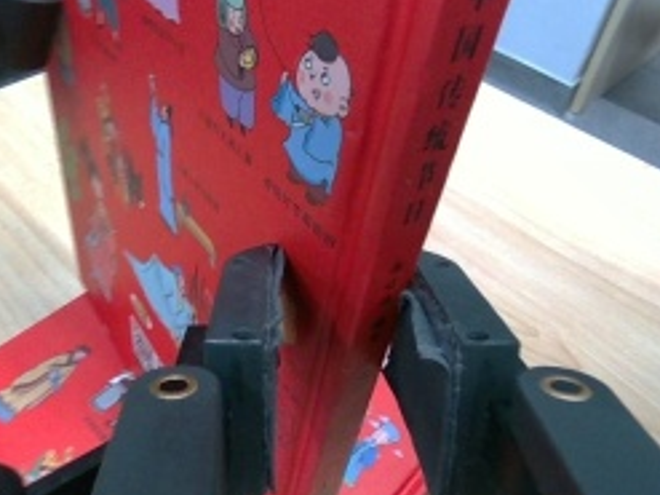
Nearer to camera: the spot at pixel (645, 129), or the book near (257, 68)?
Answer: book near (257, 68)
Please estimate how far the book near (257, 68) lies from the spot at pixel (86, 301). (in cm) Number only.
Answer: 20.9
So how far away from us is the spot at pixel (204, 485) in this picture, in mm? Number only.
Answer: 51
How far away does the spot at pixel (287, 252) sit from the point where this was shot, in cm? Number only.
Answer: 9.5
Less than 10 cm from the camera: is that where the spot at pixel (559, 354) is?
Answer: no
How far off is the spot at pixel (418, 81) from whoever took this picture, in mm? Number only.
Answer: 66
